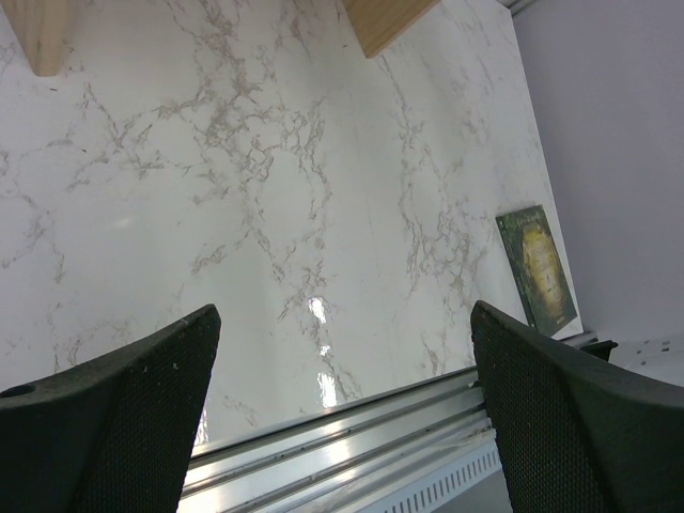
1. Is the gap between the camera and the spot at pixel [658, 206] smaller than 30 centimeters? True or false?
False
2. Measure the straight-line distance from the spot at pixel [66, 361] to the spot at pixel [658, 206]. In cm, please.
About 89.4 centimeters
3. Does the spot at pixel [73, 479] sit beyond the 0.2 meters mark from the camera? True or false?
False
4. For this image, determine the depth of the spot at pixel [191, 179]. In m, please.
About 0.377 meters
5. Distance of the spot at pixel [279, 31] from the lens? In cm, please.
About 47.9 centimeters
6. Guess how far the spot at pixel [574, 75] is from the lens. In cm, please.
About 84.2 centimeters
